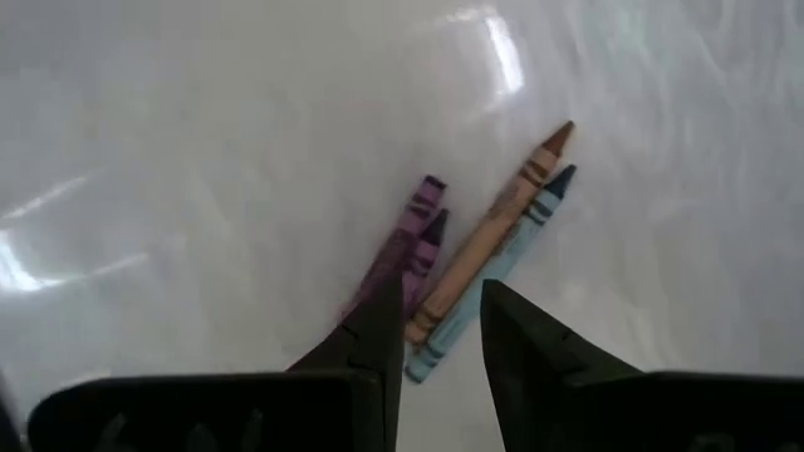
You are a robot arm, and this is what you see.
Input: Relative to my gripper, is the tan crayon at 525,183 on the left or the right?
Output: right
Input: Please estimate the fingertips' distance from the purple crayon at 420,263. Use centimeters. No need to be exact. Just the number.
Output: 3
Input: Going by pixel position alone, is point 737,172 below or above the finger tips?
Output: above
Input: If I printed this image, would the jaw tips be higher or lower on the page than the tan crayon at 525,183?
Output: lower
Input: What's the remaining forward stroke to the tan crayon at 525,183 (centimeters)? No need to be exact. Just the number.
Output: 3
